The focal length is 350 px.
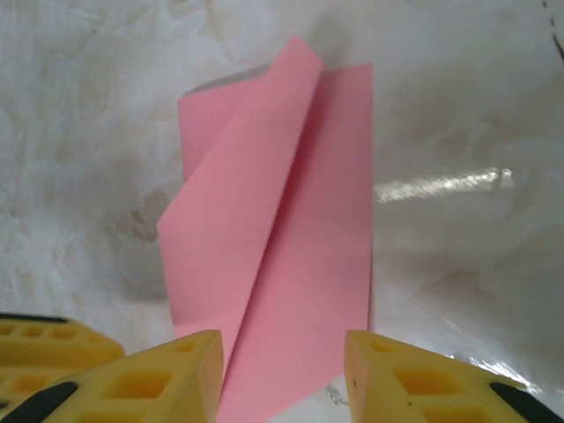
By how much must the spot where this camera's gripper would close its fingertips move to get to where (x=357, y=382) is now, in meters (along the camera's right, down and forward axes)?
(0.016, 0.003, -0.015)

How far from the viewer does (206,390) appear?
0.077 m

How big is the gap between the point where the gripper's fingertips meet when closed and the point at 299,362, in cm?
5.9

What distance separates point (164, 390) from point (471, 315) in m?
0.090

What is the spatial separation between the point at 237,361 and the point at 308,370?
4.0 cm

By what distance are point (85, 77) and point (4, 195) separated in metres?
0.197

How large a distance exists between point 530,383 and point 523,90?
8.2 centimetres

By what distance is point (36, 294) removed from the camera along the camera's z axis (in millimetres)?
318

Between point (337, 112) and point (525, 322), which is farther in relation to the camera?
point (337, 112)

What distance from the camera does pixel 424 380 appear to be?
0.232 ft

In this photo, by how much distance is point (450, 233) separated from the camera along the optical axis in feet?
0.345

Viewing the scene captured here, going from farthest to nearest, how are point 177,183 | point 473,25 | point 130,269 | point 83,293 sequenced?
point 83,293 → point 130,269 → point 177,183 → point 473,25

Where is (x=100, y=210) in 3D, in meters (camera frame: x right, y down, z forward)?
(-0.120, -0.003, 0.227)

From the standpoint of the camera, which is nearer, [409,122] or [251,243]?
[409,122]

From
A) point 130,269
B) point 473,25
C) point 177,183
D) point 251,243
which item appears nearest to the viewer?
point 473,25

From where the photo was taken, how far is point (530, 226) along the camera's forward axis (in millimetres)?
93

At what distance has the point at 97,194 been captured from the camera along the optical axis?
0.740ft

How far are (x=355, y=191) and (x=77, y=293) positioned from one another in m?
0.242

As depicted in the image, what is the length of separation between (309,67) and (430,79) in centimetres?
4.1

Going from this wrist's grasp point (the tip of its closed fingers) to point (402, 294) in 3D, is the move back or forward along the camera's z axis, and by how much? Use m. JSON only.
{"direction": "forward", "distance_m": 0.023}

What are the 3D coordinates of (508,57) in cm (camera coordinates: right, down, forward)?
(6.0, -4.2, 9.1)

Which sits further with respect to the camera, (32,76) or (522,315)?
(32,76)

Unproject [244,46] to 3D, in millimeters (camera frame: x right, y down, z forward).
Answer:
(-15, -69, 141)

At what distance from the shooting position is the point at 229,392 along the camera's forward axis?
0.173 meters

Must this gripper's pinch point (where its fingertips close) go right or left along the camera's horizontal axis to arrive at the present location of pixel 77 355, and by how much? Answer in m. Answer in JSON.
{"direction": "left", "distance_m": 0.085}

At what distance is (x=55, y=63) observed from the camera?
0.237 meters

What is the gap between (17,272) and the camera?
1.119ft
